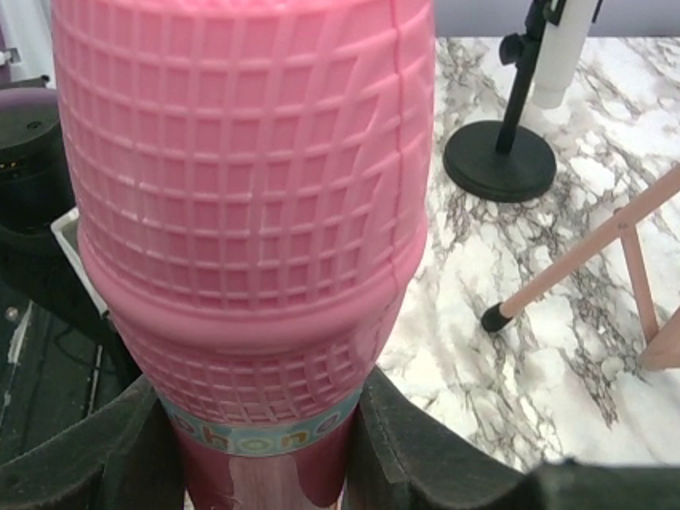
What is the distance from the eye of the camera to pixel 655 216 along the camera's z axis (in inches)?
25.21

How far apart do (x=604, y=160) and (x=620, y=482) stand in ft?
2.361

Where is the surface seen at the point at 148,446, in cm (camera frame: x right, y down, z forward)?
(-3.0, 3.0, 9.4)

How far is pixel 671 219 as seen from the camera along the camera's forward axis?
64.0 cm

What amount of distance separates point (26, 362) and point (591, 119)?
64.3 cm

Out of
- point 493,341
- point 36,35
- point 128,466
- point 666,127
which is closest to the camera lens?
point 128,466

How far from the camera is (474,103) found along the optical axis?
2.456 ft

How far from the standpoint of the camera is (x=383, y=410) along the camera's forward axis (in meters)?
0.102

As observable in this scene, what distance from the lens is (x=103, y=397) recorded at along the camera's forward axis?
476 millimetres

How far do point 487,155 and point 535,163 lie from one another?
4.8 cm

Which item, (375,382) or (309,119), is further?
(375,382)

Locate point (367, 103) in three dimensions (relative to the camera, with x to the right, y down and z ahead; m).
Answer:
(0.003, -0.015, 0.063)

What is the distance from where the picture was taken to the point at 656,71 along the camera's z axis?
81.1cm

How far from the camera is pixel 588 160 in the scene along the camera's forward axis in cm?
69.1

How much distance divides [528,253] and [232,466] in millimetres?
534

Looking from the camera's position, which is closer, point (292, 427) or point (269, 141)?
point (269, 141)

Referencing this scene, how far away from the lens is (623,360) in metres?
0.528

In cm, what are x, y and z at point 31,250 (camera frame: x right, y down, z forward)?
(-15.6, -0.3, 30.7)

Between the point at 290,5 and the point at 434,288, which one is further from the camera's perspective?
the point at 434,288

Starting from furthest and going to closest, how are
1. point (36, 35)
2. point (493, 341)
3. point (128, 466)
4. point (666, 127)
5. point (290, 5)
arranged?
point (666, 127)
point (493, 341)
point (36, 35)
point (128, 466)
point (290, 5)

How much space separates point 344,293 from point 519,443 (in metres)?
0.442

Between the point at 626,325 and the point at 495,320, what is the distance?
121 millimetres

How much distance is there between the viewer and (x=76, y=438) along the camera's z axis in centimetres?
8.9
